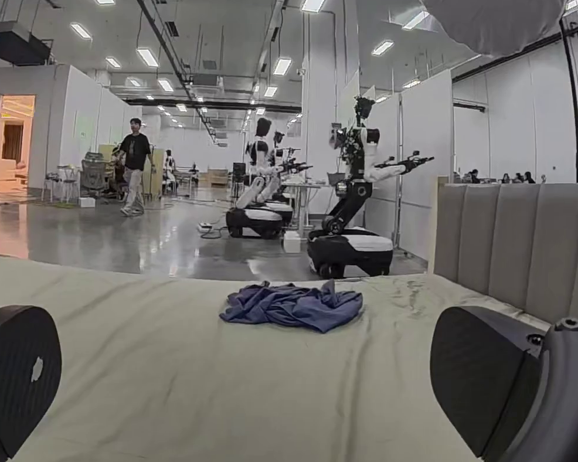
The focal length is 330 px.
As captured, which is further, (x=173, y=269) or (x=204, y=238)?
(x=204, y=238)

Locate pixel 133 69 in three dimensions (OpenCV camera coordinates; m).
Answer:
(-3.615, -3.680, 6.536)

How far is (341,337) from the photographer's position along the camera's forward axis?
74.1cm

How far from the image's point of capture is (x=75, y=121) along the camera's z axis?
5.907m

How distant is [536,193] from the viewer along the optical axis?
75.3cm

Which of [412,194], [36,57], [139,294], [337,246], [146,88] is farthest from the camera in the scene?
[146,88]

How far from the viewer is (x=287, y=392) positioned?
1.737 ft

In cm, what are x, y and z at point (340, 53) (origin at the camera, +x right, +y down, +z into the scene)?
(113.2, -352.5, 604.3)

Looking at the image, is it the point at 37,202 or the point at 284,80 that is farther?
the point at 284,80

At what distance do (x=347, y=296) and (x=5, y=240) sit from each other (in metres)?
3.566

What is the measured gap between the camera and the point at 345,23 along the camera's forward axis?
592.4 cm

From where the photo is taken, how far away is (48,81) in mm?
5333

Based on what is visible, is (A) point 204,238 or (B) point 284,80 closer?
(A) point 204,238

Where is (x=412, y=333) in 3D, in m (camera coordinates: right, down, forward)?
(0.291, 0.250, 0.748)

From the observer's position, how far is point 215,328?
0.746 metres

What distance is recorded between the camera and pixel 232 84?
7231mm

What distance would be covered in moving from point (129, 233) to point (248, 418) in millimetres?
4037

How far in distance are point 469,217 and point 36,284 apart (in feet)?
4.425

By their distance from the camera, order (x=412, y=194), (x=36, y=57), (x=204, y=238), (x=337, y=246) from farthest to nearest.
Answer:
(x=36, y=57), (x=204, y=238), (x=412, y=194), (x=337, y=246)

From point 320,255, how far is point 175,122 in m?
5.702

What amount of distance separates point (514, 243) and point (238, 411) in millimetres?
827

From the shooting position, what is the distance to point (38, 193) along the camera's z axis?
18.687ft

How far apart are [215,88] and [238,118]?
0.914m
